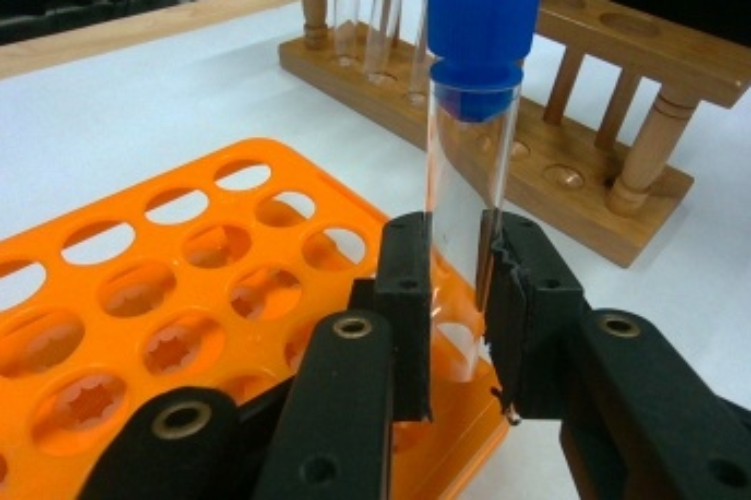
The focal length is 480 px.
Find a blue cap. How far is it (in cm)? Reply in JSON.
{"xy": [481, 5], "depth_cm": 5.7}
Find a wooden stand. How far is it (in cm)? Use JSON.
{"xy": [601, 186], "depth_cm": 21.8}
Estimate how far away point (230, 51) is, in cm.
31.4
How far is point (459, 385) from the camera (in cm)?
9.5
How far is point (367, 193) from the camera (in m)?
0.225
